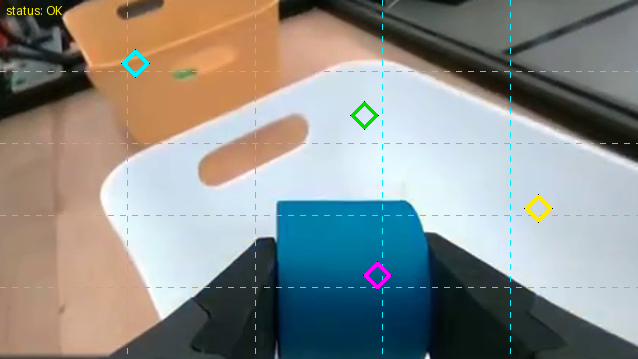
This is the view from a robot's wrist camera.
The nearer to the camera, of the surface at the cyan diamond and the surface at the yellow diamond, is the surface at the yellow diamond.
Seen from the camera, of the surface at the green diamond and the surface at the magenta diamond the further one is the surface at the green diamond.
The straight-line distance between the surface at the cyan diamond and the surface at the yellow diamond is 233 mm.
